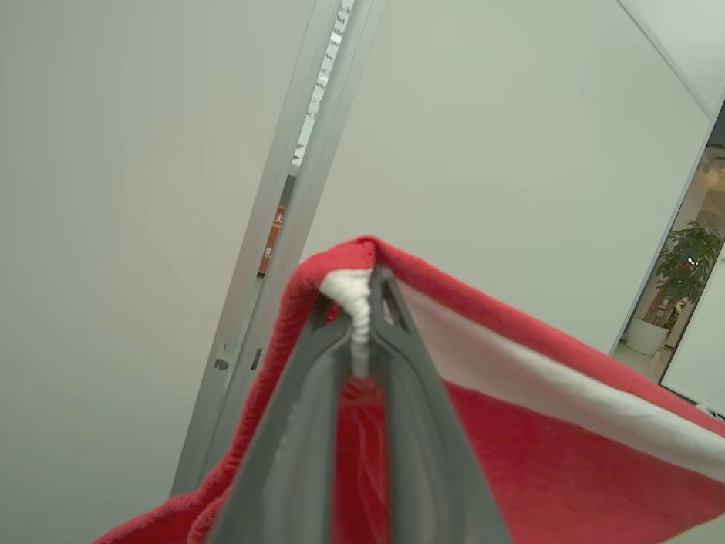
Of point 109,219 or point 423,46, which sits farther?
point 423,46

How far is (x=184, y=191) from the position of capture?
1.405 ft

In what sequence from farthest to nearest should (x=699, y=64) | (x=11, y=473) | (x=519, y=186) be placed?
(x=699, y=64) > (x=519, y=186) > (x=11, y=473)

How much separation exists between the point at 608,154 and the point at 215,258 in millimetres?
818

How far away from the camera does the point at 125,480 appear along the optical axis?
49.0 cm

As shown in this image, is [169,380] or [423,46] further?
[423,46]

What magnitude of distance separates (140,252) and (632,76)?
0.963 m

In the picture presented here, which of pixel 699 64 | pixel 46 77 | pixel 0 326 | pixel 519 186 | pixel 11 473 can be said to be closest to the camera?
pixel 46 77

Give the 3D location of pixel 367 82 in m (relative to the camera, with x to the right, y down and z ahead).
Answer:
(0.008, -0.258, 0.502)

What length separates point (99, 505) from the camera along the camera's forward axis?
1.580ft

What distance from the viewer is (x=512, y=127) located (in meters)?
0.647

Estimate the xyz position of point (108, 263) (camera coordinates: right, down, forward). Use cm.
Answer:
(-28.6, -1.0, 41.0)

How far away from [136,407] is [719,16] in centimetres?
142.9

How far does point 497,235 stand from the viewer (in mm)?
706

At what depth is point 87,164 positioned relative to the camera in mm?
374

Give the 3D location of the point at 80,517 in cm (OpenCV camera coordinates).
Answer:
(-37.0, 32.4, 47.4)

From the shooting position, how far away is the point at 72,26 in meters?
0.334

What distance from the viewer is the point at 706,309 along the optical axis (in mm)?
3235

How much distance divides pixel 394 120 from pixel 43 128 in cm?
41.7

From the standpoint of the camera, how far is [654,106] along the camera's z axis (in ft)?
2.738

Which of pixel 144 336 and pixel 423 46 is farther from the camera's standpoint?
pixel 423 46

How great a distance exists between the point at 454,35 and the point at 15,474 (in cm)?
81.7

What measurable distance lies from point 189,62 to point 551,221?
2.289 feet
